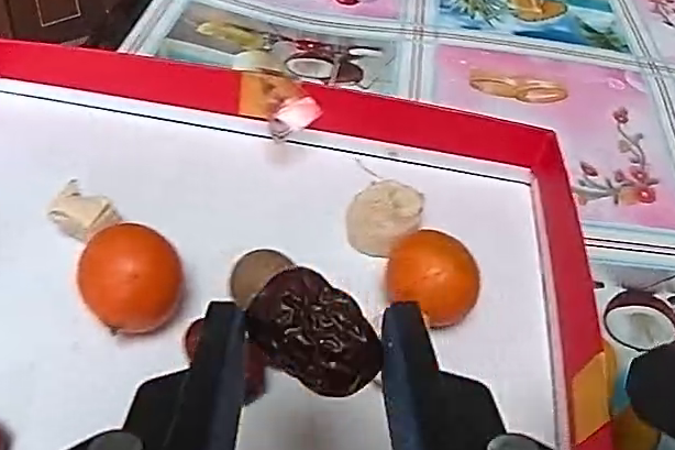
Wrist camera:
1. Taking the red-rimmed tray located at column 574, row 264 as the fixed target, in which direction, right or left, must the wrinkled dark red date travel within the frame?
Right
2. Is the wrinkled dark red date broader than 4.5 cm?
No
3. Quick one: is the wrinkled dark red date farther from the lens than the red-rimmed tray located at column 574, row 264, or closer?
Closer
